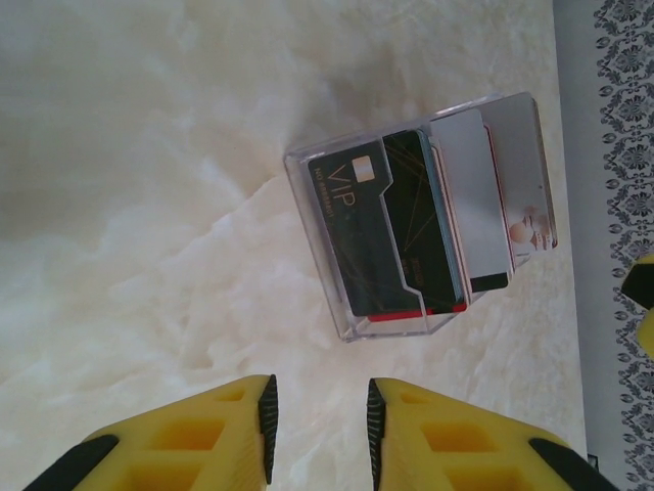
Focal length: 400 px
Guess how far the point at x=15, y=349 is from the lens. 0.123 m
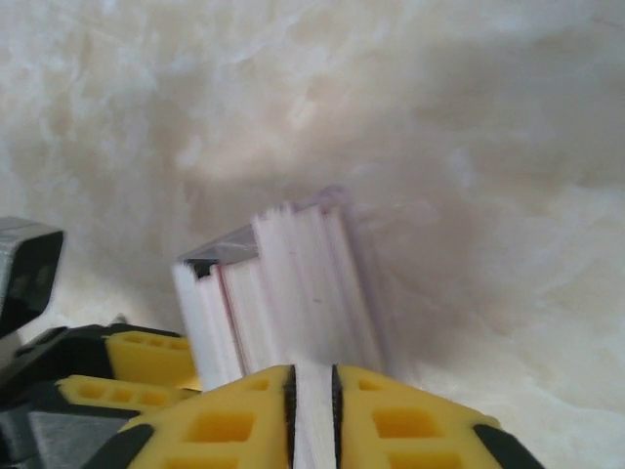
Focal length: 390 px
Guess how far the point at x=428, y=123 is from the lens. 0.164 m
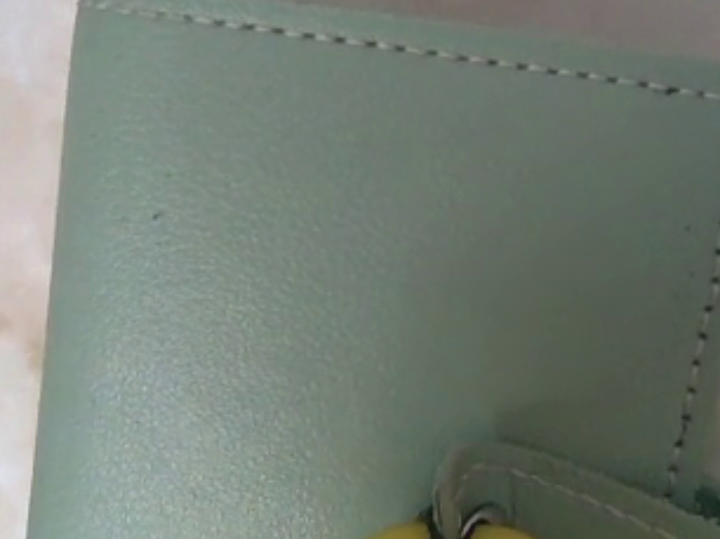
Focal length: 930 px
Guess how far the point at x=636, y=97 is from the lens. 0.088 m
